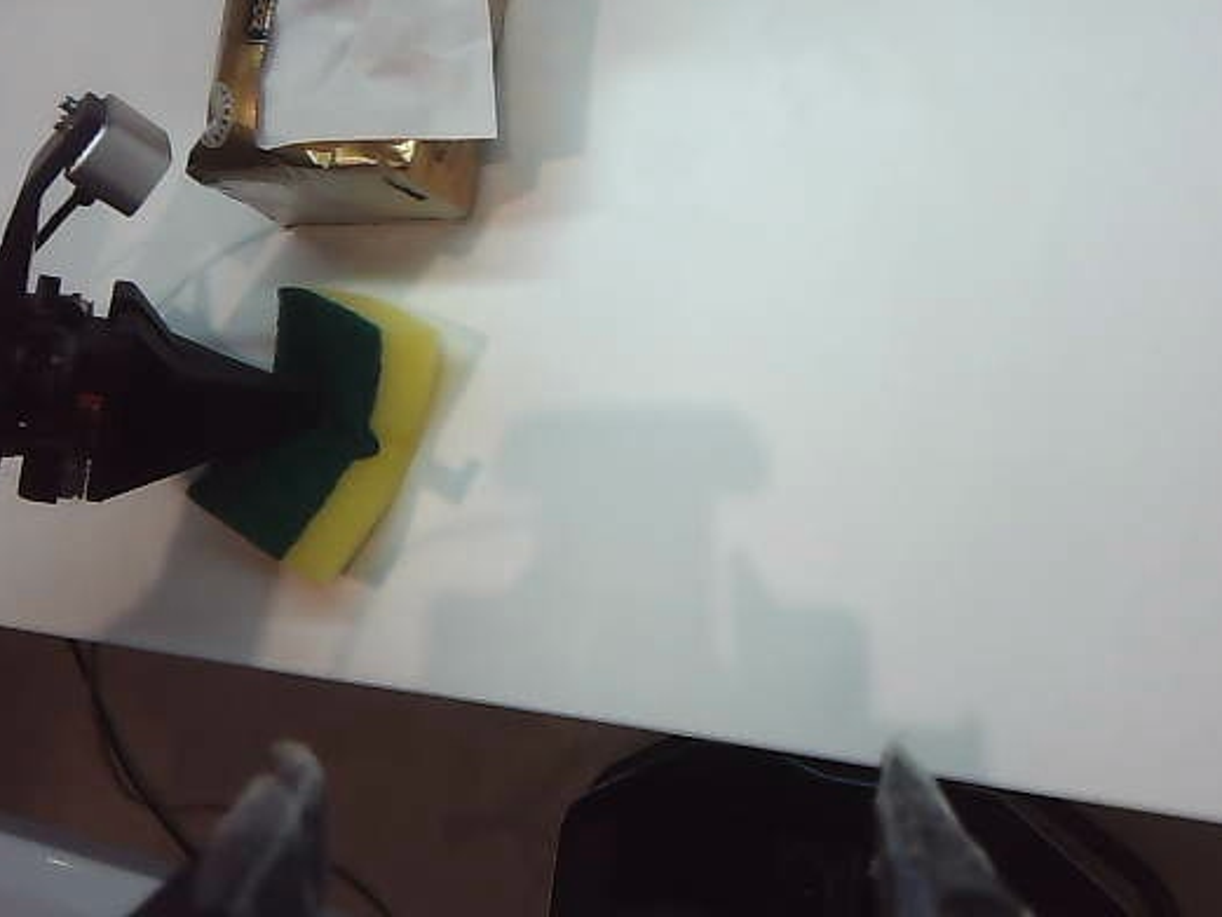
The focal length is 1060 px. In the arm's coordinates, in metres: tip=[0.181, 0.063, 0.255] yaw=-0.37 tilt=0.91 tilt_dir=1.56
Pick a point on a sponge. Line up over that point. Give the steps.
Sponge: pixel (308, 500)
Where the gripper would land: (1021, 701)
Error right in the image ≈ -0.260 m
Error up in the image ≈ 0.063 m
Image right, in the arm's axes = (cos(yaw), sin(yaw)) = (cos(-0.37), sin(-0.37)) = (0.932, -0.362)
Image up, in the arm's axes = (-sin(yaw), cos(yaw)) = (0.362, 0.932)
Move = error right · image right + error up · image up = -0.260 · (0.932, -0.362) + 0.063 · (0.362, 0.932) = (-0.220, 0.153) m
New position = tip + move = (0.181, 0.063) + (-0.220, 0.153) = (-0.039, 0.216) m
Length of the move = √((-0.220)² + 0.153²) = 0.268 m
Already lined up (within 0.02 m)? 0.268 ≥ 0.02, so no
